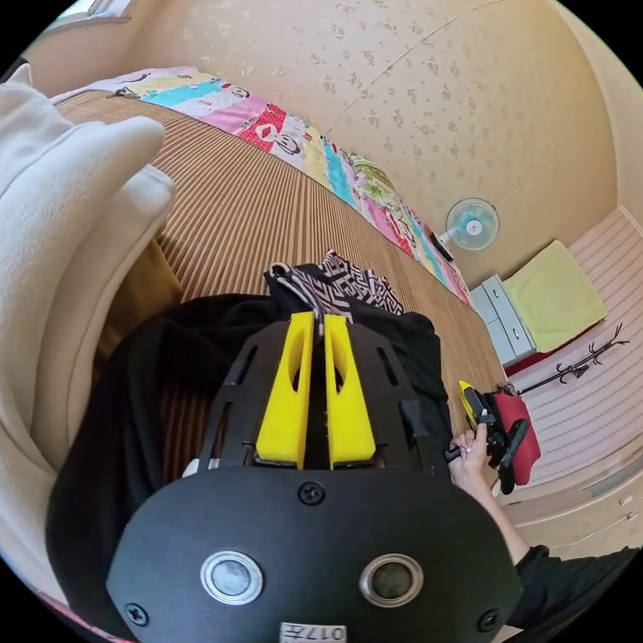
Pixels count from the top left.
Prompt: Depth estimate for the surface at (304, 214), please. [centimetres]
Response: 47.5 centimetres

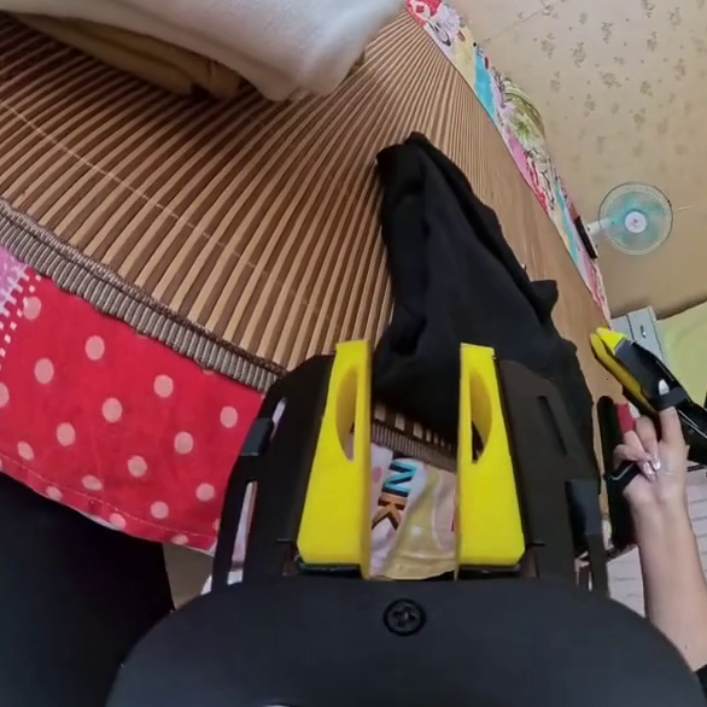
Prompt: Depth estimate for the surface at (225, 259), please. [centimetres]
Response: 16.8 centimetres

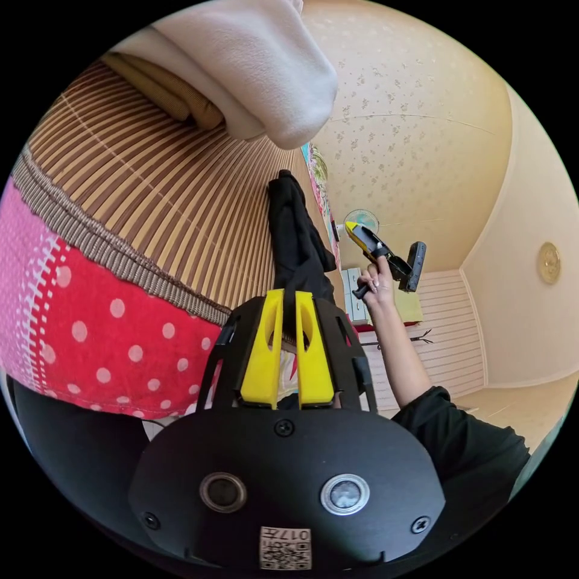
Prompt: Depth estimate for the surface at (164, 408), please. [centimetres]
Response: 8.4 centimetres

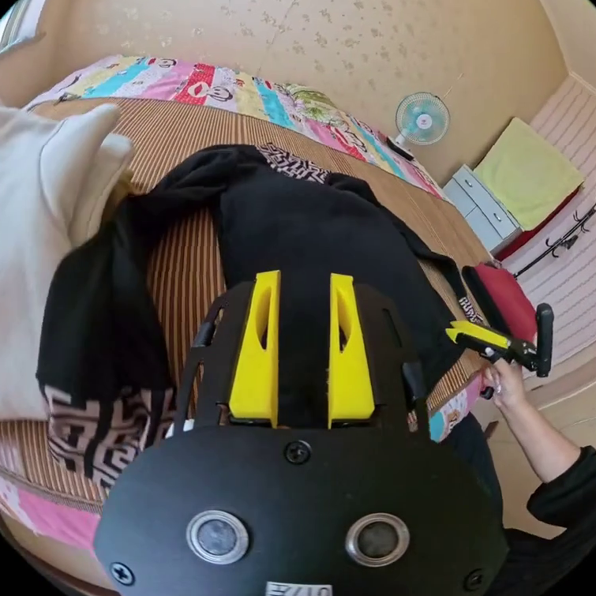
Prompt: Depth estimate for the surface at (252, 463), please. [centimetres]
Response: 4.7 centimetres

